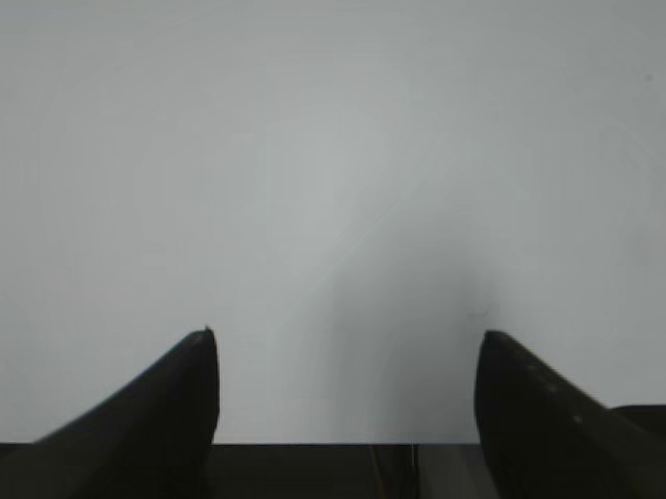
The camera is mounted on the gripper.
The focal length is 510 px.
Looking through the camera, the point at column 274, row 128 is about 34.0 cm away.
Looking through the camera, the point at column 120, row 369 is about 34.1 cm away.
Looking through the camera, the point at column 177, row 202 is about 34.3 cm away.
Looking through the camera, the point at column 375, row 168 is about 33.2 cm away.
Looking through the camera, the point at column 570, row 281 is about 31.7 cm away.
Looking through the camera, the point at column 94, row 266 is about 34.5 cm away.
